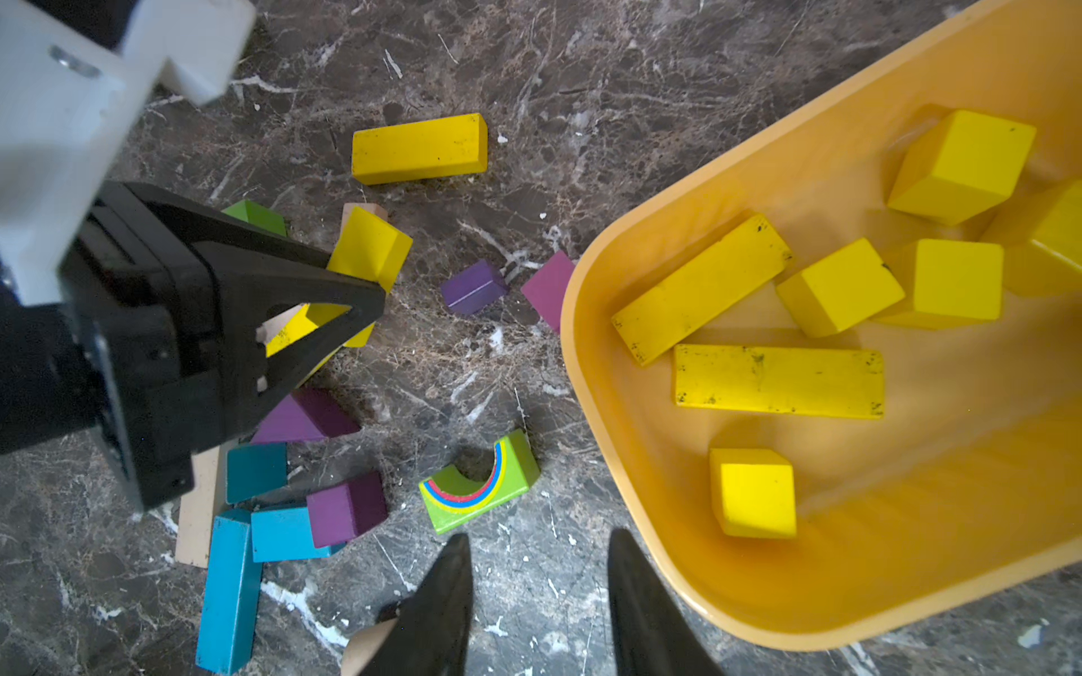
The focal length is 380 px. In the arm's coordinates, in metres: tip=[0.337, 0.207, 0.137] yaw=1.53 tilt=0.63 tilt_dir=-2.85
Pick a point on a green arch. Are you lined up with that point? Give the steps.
Green arch: pixel (491, 504)
Going straight down, the gripper lands at: (591, 459)
Offset right in the picture ~ -0.049 m
Offset up in the picture ~ -0.019 m
Picture right, in the arm's axes = (cos(yaw), sin(yaw)) = (cos(1.53), sin(1.53)) = (0.041, 0.999)
Picture up, in the arm's axes = (-sin(yaw), cos(yaw)) = (-0.999, 0.041)
Move = offset right * picture right + offset up * picture up = -0.049 * (0.041, 0.999) + (-0.019) * (-0.999, 0.041) = (0.017, -0.050) m
Target = tip + move = (0.337, 0.207) + (0.017, -0.050) = (0.354, 0.157) m
Length of the move = sqrt(0.017**2 + (-0.050)**2) = 0.053 m
Lined up (within 0.02 m)? 0.053 >= 0.02, so no
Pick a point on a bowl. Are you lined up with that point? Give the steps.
Bowl: pixel (585, 363)
Going straight down, the gripper lands at: (591, 459)
Offset right in the picture ~ 0.004 m
Offset up in the picture ~ 0.048 m
Picture right, in the arm's axes = (cos(yaw), sin(yaw)) = (cos(1.53), sin(1.53)) = (0.041, 0.999)
Picture up, in the arm's axes = (-sin(yaw), cos(yaw)) = (-0.999, 0.041)
Move = offset right * picture right + offset up * picture up = 0.004 * (0.041, 0.999) + 0.048 * (-0.999, 0.041) = (-0.048, 0.006) m
Target = tip + move = (0.337, 0.207) + (-0.048, 0.006) = (0.289, 0.213) m
Length of the move = sqrt((-0.048)**2 + 0.006**2) = 0.048 m
Lined up (within 0.02 m)? 0.048 >= 0.02, so no
